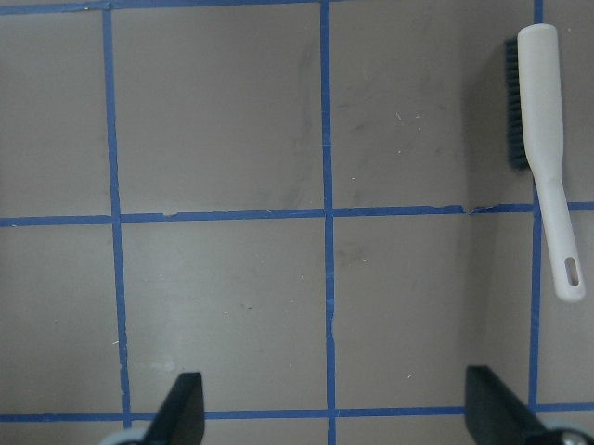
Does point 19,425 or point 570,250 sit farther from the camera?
point 19,425
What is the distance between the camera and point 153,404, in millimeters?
512
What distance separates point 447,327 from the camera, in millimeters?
501
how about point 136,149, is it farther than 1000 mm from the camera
no
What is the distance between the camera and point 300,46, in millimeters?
476
